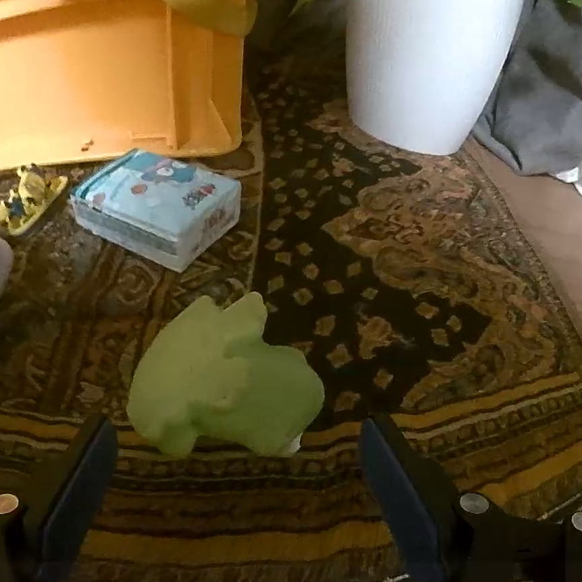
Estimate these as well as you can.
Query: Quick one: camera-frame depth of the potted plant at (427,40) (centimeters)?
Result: The depth of the potted plant at (427,40) is 21.9 cm.
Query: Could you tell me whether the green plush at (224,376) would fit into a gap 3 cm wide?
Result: No
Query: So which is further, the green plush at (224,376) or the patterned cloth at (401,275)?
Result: Ranking the green plush at (224,376) and the patterned cloth at (401,275) by depth, the farther comes out as the patterned cloth.
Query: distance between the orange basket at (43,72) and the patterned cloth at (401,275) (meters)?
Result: The Euclidean distance from the orange basket at (43,72) to the patterned cloth at (401,275) measures 0.237 m.
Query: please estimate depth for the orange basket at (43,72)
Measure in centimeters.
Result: Looking through the camera, the orange basket at (43,72) is about 20.5 cm away.
